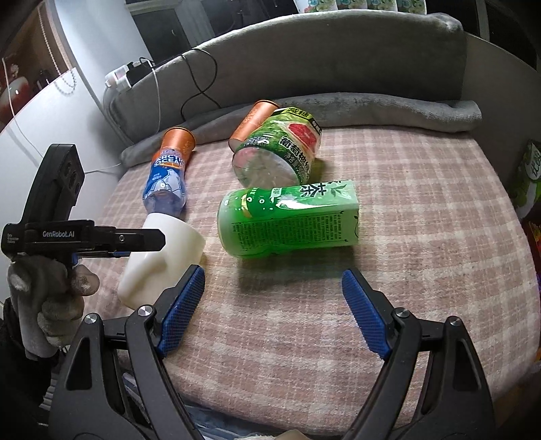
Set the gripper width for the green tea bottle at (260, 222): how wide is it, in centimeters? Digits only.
5.3
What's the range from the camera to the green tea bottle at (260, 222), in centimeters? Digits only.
16.6
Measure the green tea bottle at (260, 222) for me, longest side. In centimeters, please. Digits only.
11.4
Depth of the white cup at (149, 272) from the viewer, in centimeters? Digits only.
15.5
